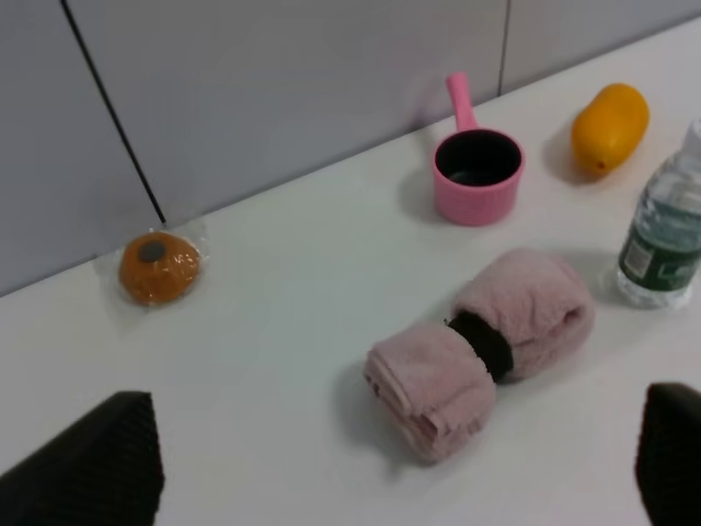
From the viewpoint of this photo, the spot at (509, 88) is 74.5 cm away.
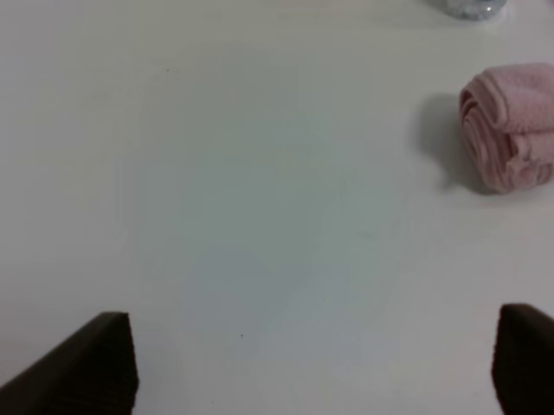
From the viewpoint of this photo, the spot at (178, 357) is 35.8 cm away.
